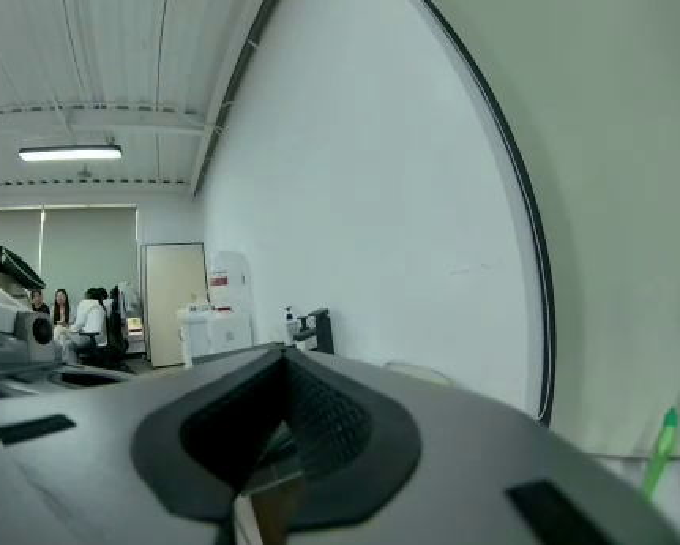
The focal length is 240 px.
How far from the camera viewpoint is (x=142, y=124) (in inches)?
63.79

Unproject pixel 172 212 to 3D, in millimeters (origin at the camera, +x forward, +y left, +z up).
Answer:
(3378, 2909, 976)

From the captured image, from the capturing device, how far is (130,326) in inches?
112.21

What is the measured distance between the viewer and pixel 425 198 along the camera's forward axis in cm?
56.7

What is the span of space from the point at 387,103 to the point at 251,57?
1687mm

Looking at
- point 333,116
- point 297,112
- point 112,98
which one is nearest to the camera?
point 333,116

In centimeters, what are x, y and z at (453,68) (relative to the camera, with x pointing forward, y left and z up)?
(42.5, -29.7, 45.0)

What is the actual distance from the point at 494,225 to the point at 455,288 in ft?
0.53

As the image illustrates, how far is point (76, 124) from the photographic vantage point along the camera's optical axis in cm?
113.3

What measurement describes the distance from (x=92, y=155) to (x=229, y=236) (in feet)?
6.35

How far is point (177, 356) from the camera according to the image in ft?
9.39

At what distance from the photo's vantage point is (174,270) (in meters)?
3.06

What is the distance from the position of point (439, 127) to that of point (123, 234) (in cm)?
460.4

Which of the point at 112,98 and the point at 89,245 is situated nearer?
the point at 112,98

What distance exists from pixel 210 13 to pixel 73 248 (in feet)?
13.71

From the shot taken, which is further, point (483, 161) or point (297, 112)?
point (297, 112)

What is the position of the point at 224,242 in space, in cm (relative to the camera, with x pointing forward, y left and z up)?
(222.7, 117.5, 28.4)

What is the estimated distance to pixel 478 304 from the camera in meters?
0.51

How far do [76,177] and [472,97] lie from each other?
5.01 metres

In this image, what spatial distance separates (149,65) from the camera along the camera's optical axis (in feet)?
3.67

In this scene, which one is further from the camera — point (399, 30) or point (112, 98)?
point (112, 98)

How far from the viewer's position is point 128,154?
218.9cm

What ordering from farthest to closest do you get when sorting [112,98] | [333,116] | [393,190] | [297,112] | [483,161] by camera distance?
1. [112,98]
2. [297,112]
3. [333,116]
4. [393,190]
5. [483,161]
